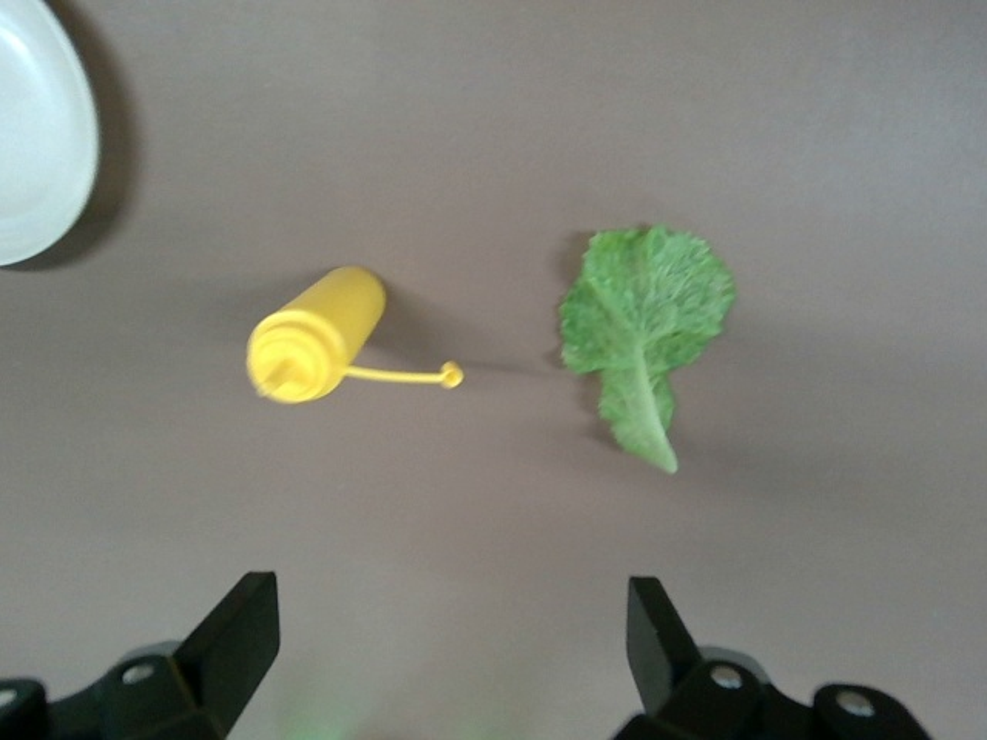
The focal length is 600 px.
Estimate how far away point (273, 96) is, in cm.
38.1
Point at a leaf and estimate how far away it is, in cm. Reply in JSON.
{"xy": [650, 299], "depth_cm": 40.7}
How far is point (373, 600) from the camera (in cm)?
51.7
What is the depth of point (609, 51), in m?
0.371
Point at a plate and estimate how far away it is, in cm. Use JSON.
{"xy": [50, 131], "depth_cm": 38.4}
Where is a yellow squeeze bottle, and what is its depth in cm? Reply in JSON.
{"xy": [303, 347], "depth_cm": 28.2}
